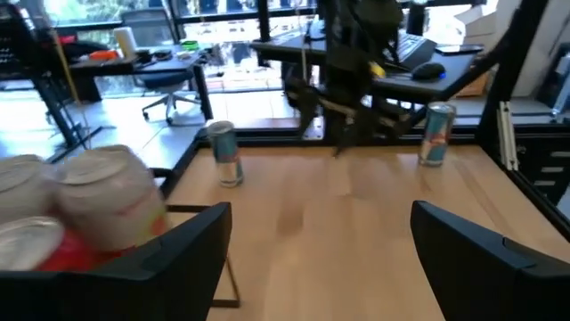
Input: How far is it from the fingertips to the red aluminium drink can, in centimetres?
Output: About 14.8 centimeters.
